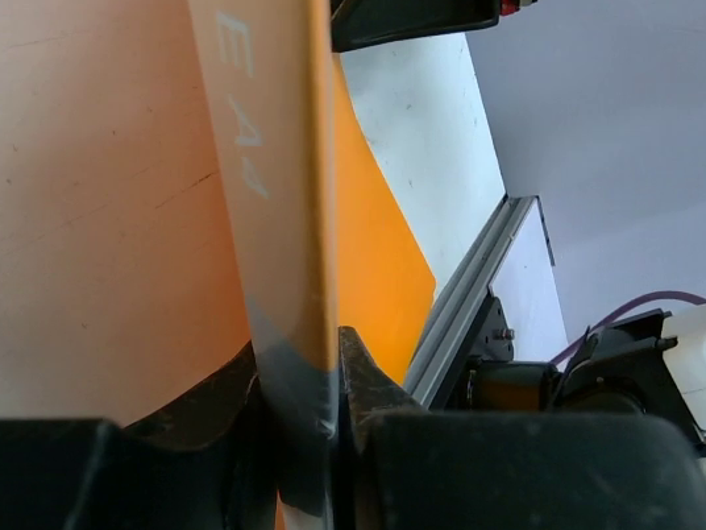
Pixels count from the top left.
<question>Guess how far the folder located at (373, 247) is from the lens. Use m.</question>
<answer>0.312</answer>
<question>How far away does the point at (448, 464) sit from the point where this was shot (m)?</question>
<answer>0.032</answer>
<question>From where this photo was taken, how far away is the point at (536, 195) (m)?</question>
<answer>0.603</answer>
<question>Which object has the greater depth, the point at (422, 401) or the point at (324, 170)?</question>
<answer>point at (422, 401)</answer>
